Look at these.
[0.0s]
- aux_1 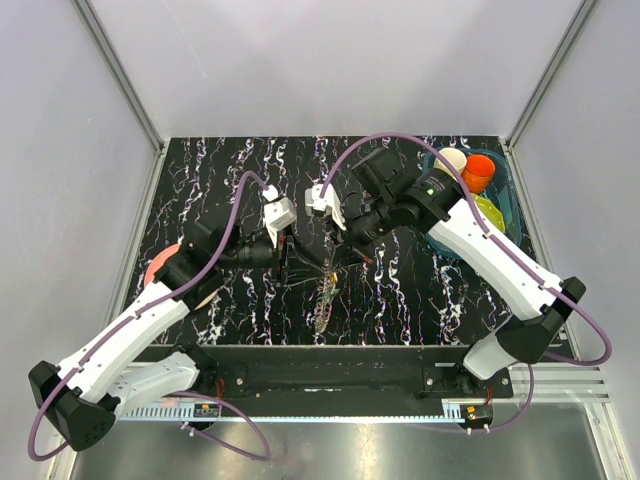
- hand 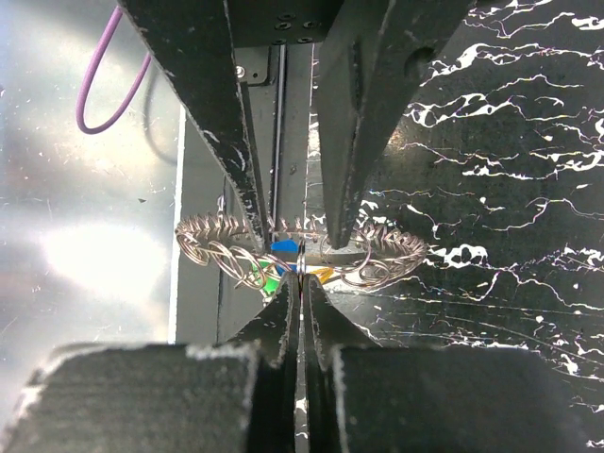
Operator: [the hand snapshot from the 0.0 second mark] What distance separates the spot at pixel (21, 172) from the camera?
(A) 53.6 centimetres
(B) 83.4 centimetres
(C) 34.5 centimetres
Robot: (A) 53.6 centimetres
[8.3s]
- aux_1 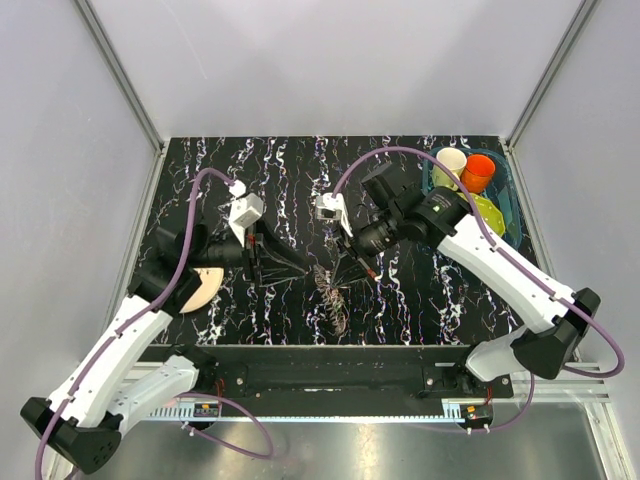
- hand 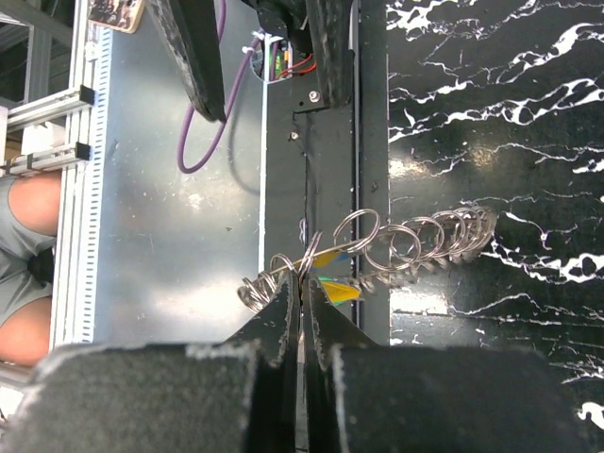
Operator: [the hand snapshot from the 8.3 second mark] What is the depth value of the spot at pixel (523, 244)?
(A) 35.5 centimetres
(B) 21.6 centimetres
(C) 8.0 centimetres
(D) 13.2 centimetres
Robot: (A) 35.5 centimetres
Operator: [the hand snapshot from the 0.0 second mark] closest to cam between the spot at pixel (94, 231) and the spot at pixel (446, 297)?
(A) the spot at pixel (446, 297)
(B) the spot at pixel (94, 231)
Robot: (A) the spot at pixel (446, 297)
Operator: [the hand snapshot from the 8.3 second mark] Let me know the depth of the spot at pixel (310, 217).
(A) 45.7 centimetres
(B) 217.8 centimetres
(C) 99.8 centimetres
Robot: (A) 45.7 centimetres
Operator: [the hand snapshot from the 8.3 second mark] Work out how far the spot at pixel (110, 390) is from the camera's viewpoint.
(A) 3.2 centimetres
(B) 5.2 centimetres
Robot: (A) 3.2 centimetres
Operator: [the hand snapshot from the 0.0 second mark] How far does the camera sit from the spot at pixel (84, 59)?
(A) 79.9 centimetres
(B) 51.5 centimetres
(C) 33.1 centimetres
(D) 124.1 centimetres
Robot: (B) 51.5 centimetres
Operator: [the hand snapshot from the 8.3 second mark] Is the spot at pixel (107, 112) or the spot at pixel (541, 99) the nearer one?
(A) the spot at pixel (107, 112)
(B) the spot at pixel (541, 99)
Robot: (B) the spot at pixel (541, 99)
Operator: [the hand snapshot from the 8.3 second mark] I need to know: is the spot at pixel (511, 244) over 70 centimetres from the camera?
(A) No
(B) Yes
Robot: (A) No
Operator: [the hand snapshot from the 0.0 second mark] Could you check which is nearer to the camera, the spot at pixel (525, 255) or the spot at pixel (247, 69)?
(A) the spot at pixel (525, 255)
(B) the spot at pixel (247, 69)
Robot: (A) the spot at pixel (525, 255)
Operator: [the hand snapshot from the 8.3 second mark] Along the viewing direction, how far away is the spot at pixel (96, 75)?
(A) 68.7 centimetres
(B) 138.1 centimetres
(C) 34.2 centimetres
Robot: (A) 68.7 centimetres
